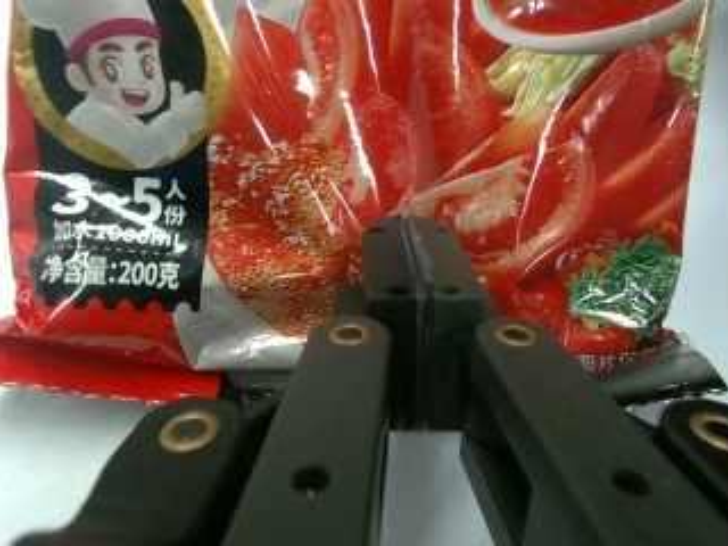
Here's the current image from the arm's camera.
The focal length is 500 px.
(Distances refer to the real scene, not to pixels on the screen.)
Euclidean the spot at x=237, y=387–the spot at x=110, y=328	27 millimetres
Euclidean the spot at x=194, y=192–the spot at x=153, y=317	27 millimetres
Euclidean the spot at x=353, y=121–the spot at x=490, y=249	41 millimetres
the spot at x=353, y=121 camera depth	110 millimetres
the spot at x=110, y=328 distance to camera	98 millimetres
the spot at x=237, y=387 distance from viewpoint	102 millimetres
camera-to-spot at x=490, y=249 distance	104 millimetres
